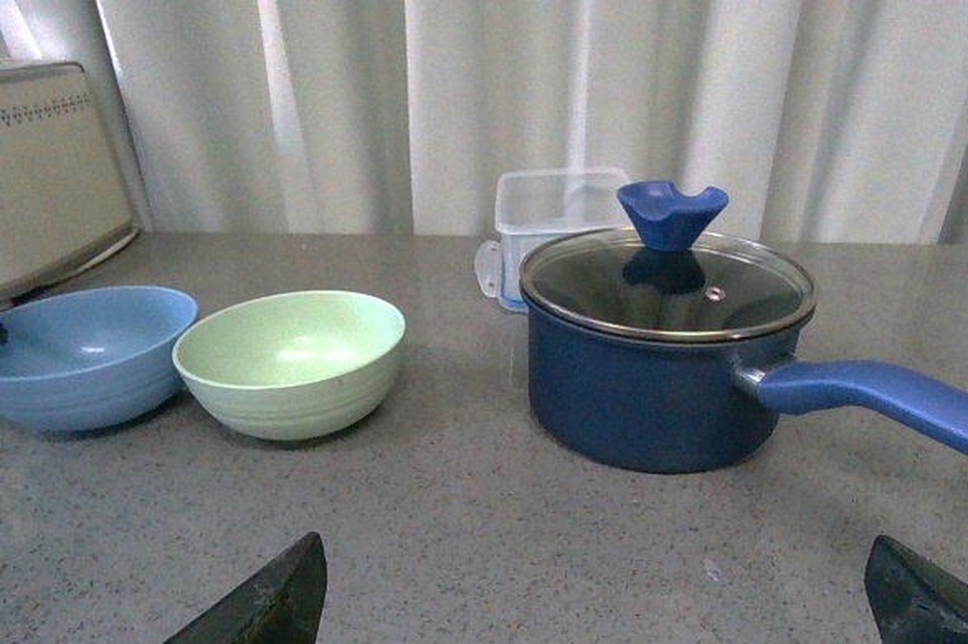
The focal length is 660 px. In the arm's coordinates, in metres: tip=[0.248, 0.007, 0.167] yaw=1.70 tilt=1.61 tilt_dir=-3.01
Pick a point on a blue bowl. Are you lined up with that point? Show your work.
Blue bowl: at (71, 378)
Where the gripper would land, going straight down: below the image
Error right in the image ~ -0.258 m
Error up in the image ~ 0.239 m
Image right, in the arm's axes = (cos(yaw), sin(yaw)) = (cos(1.70), sin(1.70)) = (-0.129, 0.992)
Image up, in the arm's axes = (-sin(yaw), cos(yaw)) = (-0.992, -0.129)
Move = error right * image right + error up * image up = -0.258 * (-0.129, 0.992) + 0.239 * (-0.992, -0.129) = (-0.204, -0.287) m
New position = tip + move = (0.248, 0.007) + (-0.204, -0.287) = (0.044, -0.280) m
Distance to move = sqrt((-0.204)**2 + (-0.287)**2) = 0.352 m
Lined up (within 0.02 m)? 0.352 >= 0.02, so no
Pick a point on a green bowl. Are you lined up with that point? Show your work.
Green bowl: at (294, 364)
Where the gripper would land, going straight down: below the image
Error right in the image ~ -0.172 m
Error up in the image ~ 0.331 m
Image right, in the arm's axes = (cos(yaw), sin(yaw)) = (cos(1.70), sin(1.70)) = (-0.129, 0.992)
Image up, in the arm's axes = (-sin(yaw), cos(yaw)) = (-0.992, -0.129)
Move = error right * image right + error up * image up = -0.172 * (-0.129, 0.992) + 0.331 * (-0.992, -0.129) = (-0.306, -0.213) m
New position = tip + move = (0.248, 0.007) + (-0.306, -0.213) = (-0.058, -0.206) m
Distance to move = sqrt((-0.306)**2 + (-0.213)**2) = 0.373 m
Lined up (within 0.02 m)? 0.373 >= 0.02, so no
